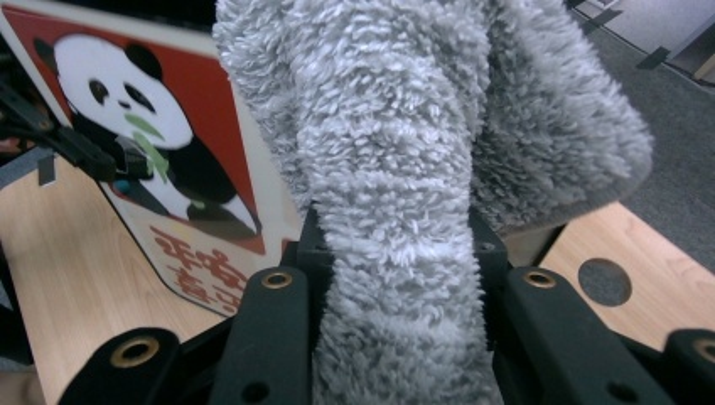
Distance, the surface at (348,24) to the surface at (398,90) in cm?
1.6
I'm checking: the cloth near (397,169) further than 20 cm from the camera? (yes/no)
No.
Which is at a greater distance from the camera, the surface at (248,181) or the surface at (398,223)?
surface at (248,181)
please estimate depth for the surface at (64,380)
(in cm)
36.9
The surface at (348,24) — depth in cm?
7.0
